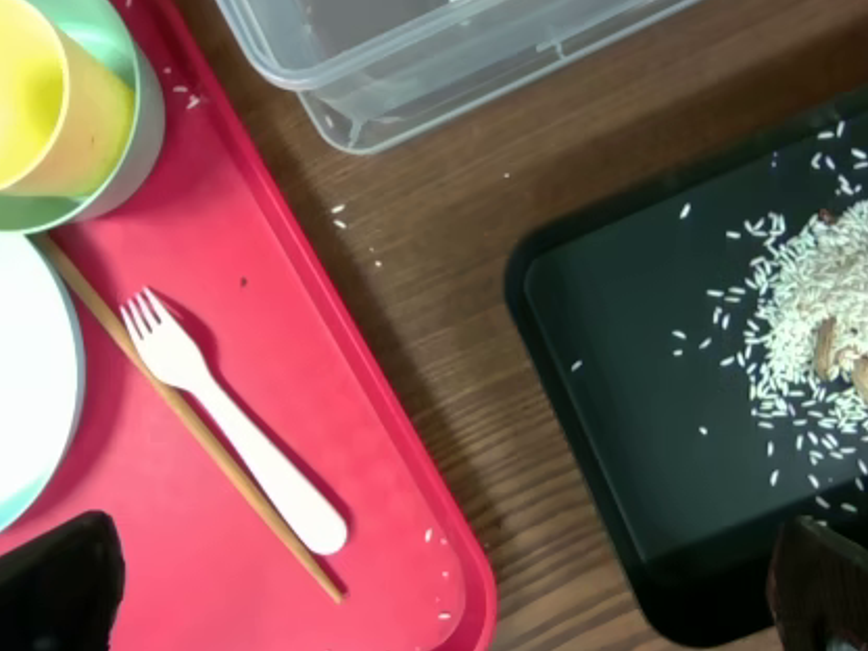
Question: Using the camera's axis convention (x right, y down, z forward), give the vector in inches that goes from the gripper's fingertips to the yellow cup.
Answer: -7.1, -4.4, 7.1

